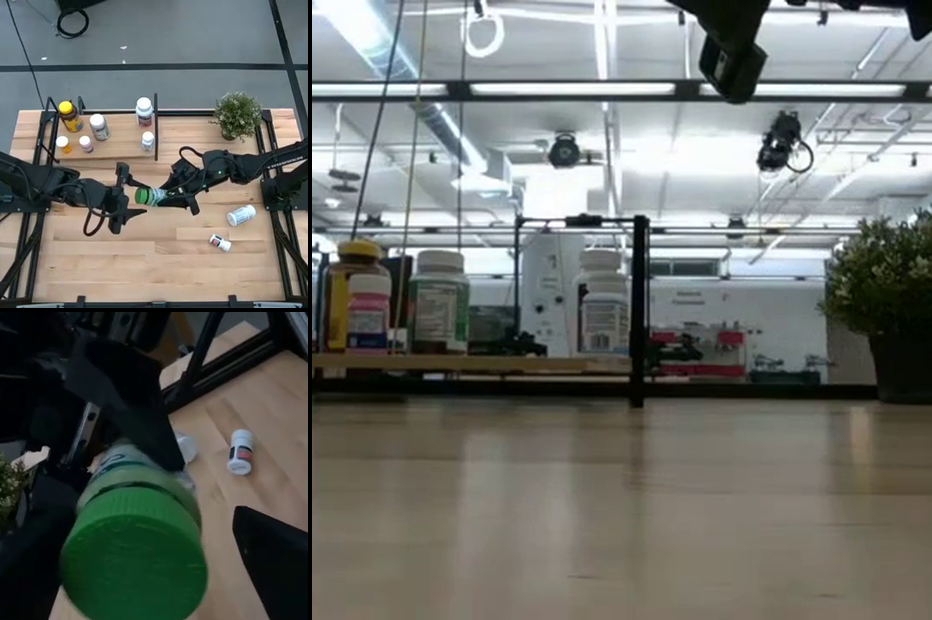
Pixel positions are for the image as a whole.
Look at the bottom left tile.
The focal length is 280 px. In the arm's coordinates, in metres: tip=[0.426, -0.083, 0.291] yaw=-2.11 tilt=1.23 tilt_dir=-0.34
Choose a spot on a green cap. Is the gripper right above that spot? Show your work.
Green cap: at (134, 568)
Spot straight below the gripper: (159, 520)
Offset right in the picture ≈ -0.001 m
Offset up in the picture ≈ -0.027 m
Picture right, in the arm's axes = (cos(yaw), sin(yaw)) = (cos(-2.11), sin(-2.11)) = (-0.513, -0.858)
Picture up, in the arm's axes = (-sin(yaw), cos(yaw)) = (0.858, -0.513)
Move = offset right × picture right + offset up × picture up = -0.001 × (-0.513, -0.858) + (-0.027) × (0.858, -0.513) = (-0.023, 0.015) m
Goal = tip + move = (0.426, -0.083) + (-0.023, 0.015) = (0.403, -0.068) m
Length of the move = √((-0.023)² + 0.015²) = 0.027 m
Lined up (within 0.02 m)? 0.027 ≥ 0.02, so no
